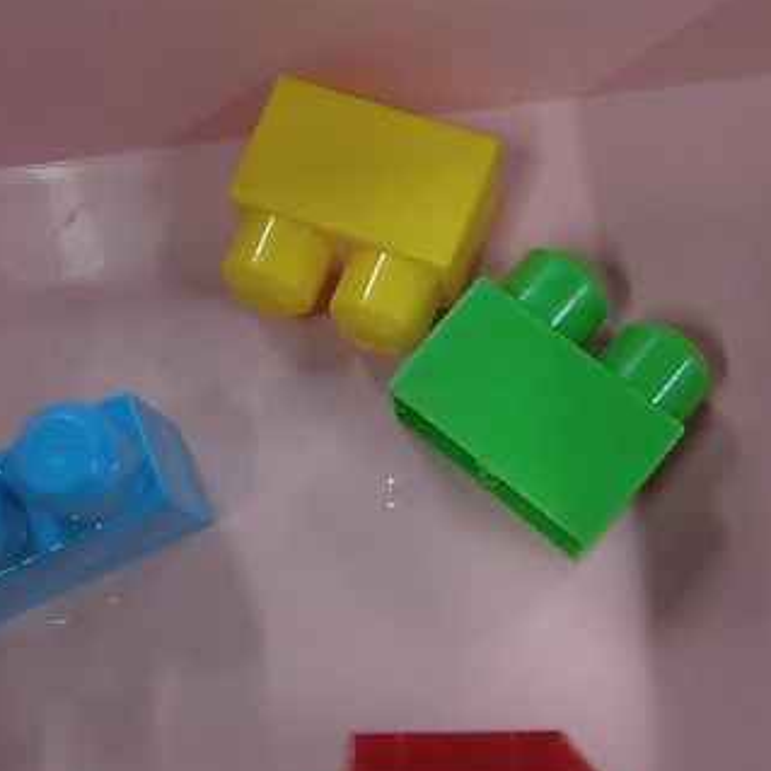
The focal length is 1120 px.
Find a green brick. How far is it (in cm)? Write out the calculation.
Position in the image: (559, 429)
Edges: (454, 307), (653, 468)
Size in the image = sqrt((653 - 454)^2 + (468 - 307)^2) = 256 px
Real size: about 6.2 cm
Distance from the camera = focal length * real size / size in the image = 1120 * 6.2 / 256 = 27.1 cm
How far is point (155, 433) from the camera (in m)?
0.29
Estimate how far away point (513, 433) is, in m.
0.27
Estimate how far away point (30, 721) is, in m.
0.30
